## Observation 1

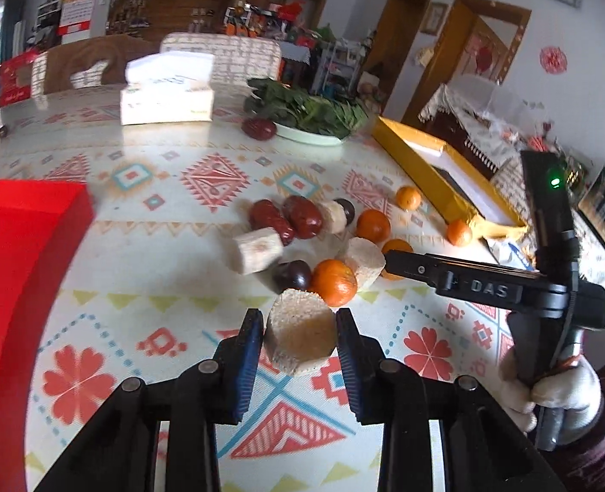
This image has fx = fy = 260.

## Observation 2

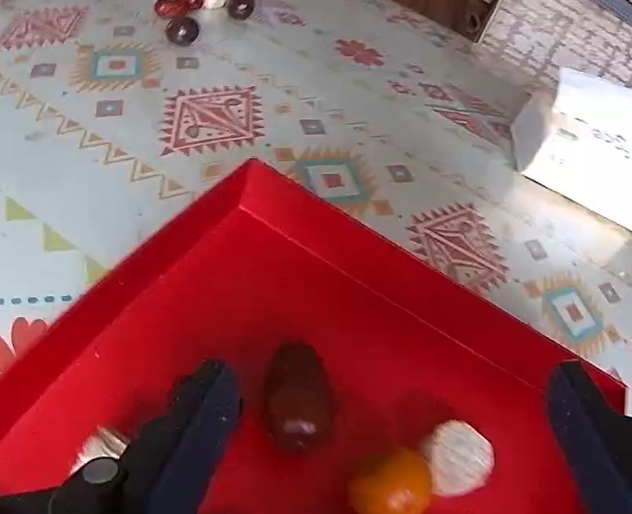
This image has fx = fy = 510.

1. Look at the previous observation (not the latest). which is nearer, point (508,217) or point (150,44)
Point (508,217)
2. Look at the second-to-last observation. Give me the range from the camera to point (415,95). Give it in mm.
2336 mm
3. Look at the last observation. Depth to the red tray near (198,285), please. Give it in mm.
235 mm
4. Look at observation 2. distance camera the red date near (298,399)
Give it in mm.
184 mm
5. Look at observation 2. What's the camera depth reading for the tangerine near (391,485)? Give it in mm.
165 mm
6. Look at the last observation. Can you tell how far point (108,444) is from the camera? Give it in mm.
150 mm
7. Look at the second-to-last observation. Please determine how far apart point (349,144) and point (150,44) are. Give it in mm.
742 mm
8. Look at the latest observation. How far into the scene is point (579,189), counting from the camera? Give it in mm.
396 mm
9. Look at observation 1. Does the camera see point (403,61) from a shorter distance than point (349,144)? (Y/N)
N
